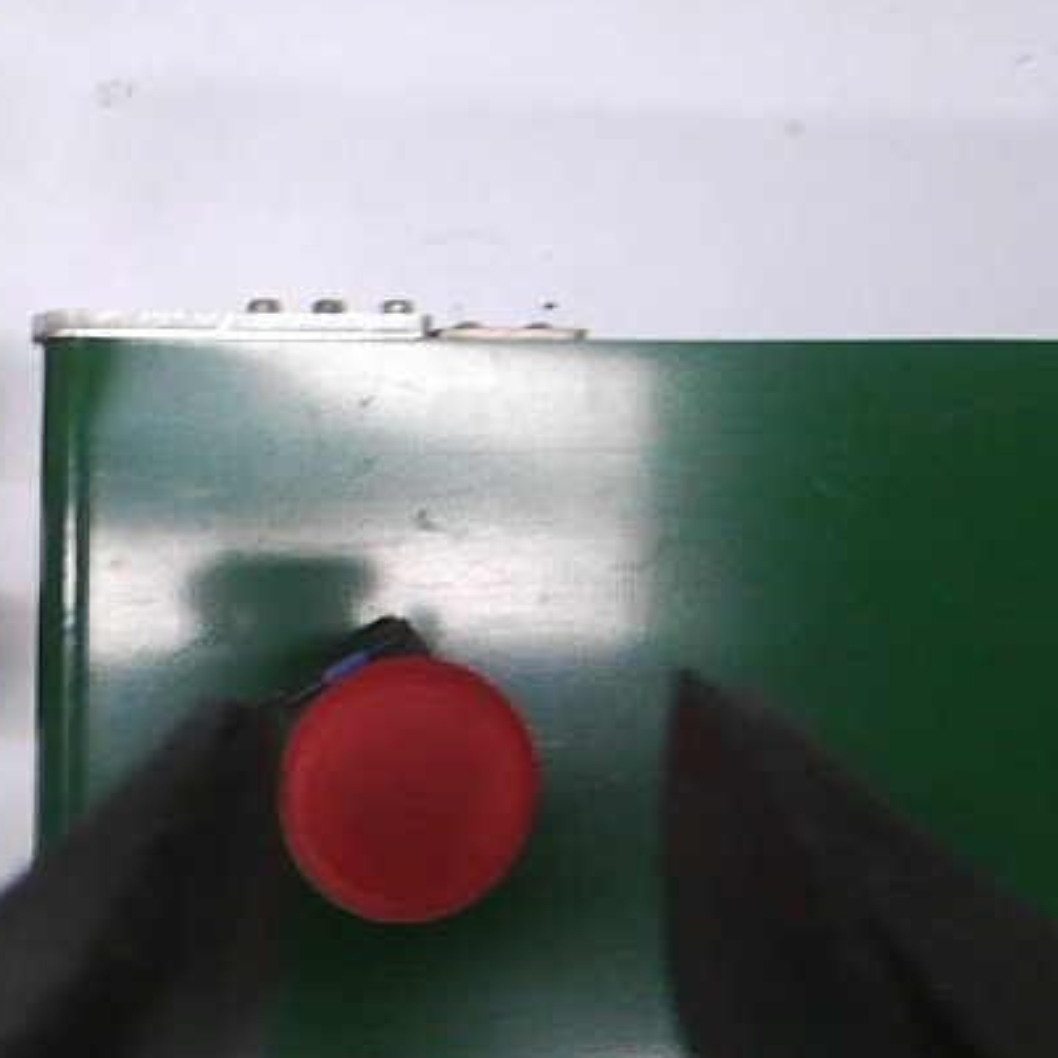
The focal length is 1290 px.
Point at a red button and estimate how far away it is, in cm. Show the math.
Position in the image: (406, 764)
Opposite edges: (409, 659), (409, 922)
Size in the image = 922 − 659 = 263 px
Physical size ≈ 4.0 cm
Distance = focal length × physical size / size in the image = 1290 × 4.0 / 263 = 19.6 cm
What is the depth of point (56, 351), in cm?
26.1
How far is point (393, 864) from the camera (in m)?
0.201
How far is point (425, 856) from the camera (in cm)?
20.2
